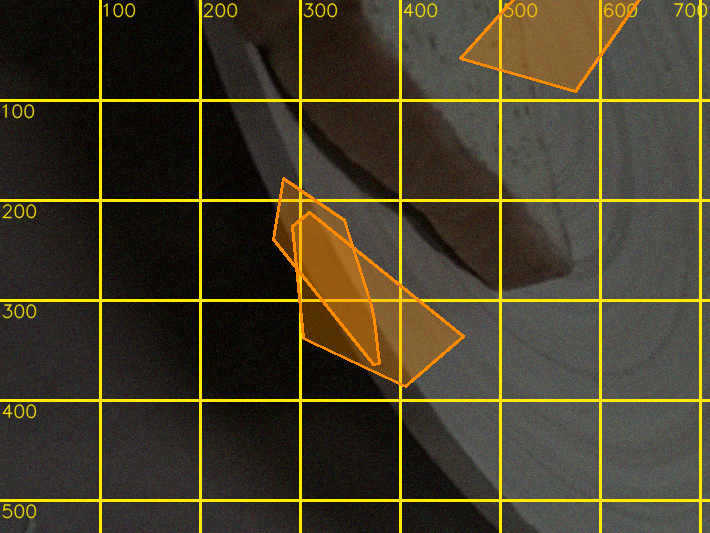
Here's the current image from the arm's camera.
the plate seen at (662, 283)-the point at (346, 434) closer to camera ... point at (346, 434)
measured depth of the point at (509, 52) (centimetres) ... 21.1
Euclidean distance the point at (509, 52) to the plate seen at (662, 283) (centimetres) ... 11.1
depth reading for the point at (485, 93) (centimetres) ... 18.6
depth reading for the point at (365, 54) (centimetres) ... 14.4
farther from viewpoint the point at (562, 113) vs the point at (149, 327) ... point at (562, 113)
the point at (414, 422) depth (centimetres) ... 16.0
